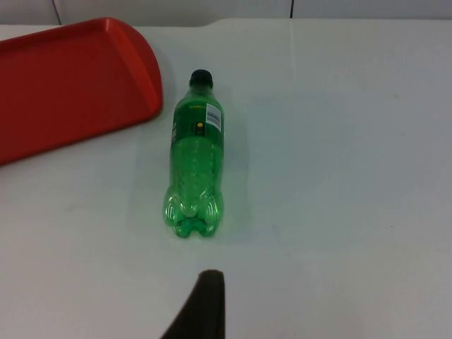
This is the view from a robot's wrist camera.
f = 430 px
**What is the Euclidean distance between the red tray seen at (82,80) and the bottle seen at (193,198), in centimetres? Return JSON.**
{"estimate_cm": 30.7}

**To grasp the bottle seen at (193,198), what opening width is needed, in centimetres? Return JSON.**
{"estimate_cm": 5.8}

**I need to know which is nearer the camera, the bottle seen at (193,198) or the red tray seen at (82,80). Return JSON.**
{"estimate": "bottle"}

